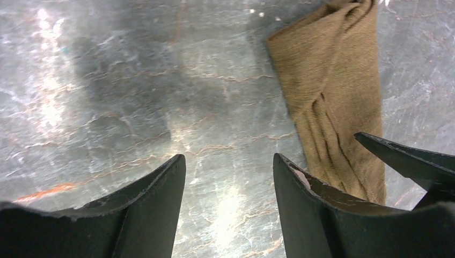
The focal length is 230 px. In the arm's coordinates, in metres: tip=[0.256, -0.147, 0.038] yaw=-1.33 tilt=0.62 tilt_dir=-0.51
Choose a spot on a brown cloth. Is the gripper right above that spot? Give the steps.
Brown cloth: pixel (323, 49)
Where the gripper would land: (209, 138)
Offset right in the picture ≈ 0.078 m
Offset up in the picture ≈ 0.062 m
Picture right, in the arm's axes = (cos(yaw), sin(yaw)) = (cos(-1.33), sin(-1.33)) = (0.238, -0.971)
Picture up, in the arm's axes = (-sin(yaw), cos(yaw)) = (0.971, 0.238)
Move = offset right · picture right + offset up · picture up = 0.078 · (0.238, -0.971) + 0.062 · (0.971, 0.238) = (0.079, -0.061) m
New position = tip + move = (0.256, -0.147) + (0.079, -0.061) = (0.335, -0.208) m
Distance to move = √(0.079² + (-0.061)²) = 0.100 m
Lined up (within 0.02 m)? 0.100 ≥ 0.02, so no
